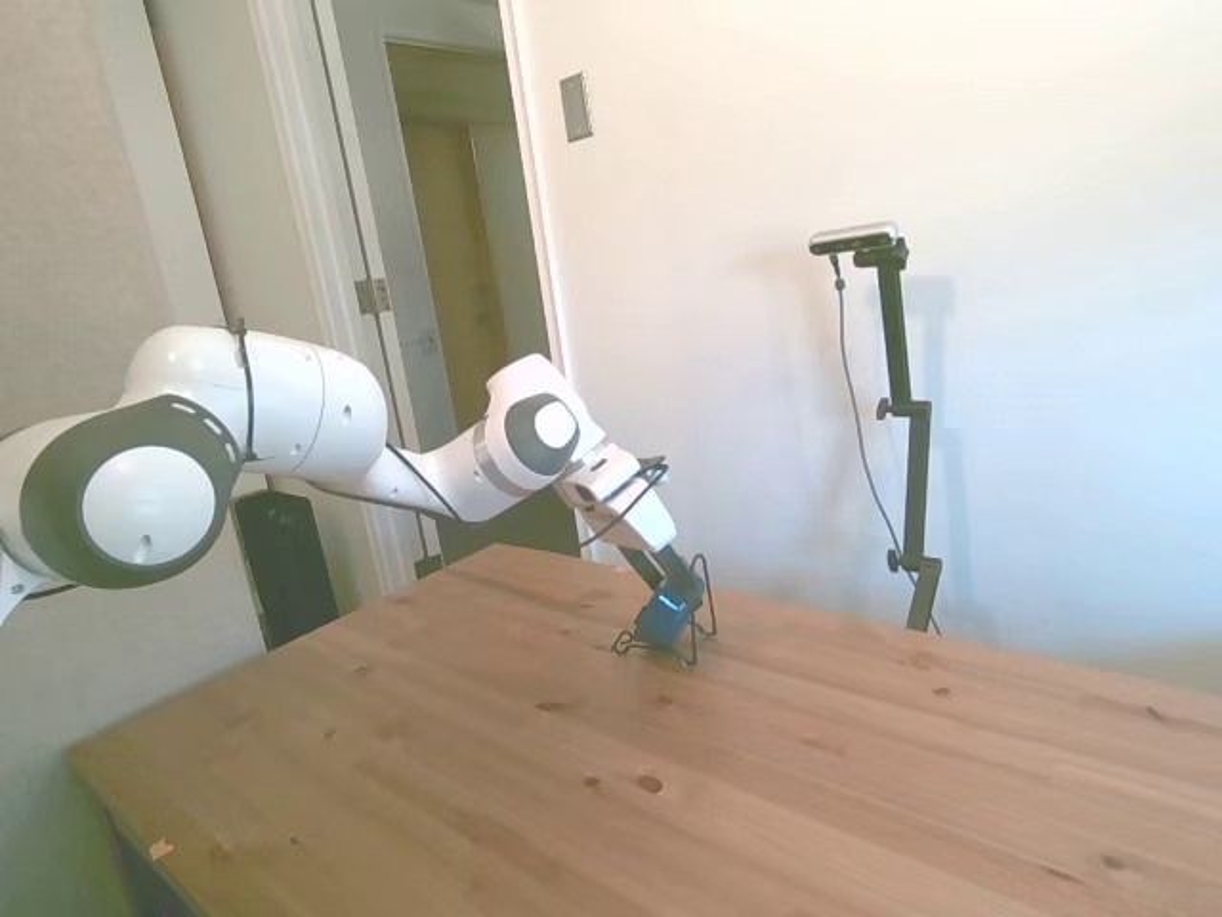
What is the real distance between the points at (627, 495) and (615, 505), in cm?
1.6
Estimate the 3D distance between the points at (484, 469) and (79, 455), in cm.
39.1
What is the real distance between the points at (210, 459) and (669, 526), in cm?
47.1
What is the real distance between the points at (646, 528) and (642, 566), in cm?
15.7
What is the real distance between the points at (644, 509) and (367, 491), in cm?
28.3
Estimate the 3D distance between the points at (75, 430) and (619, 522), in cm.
53.2
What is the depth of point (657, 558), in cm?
84.3
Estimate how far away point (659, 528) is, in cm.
80.3
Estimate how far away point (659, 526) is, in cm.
80.3
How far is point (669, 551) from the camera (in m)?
0.848
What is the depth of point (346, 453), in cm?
59.2
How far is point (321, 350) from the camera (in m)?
0.586
